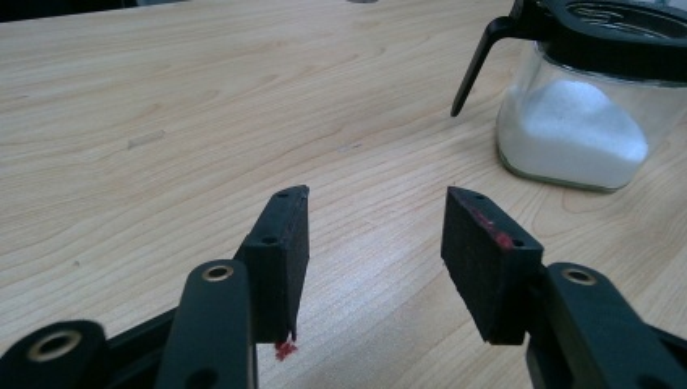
Between point 234,312 and point 593,166, the object deeper in the scene is point 593,166.
As for point 308,29 and point 192,282, the farther away is point 308,29.
Between point 533,273 and point 647,102, the one more in the foreground is point 533,273.
Point 242,185 has a depth from the camera of 8 in.
